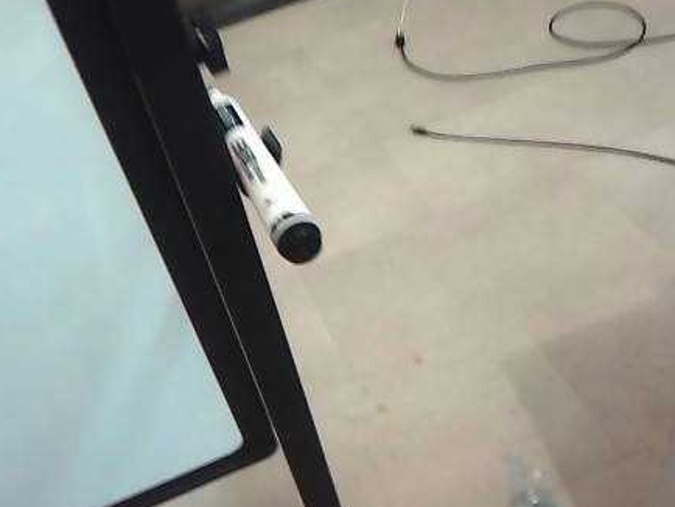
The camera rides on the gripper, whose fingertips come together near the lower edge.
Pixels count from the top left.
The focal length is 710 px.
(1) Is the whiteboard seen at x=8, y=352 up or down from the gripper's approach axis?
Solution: down
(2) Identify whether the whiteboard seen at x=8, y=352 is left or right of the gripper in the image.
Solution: left
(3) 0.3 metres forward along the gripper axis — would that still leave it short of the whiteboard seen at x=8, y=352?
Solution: no
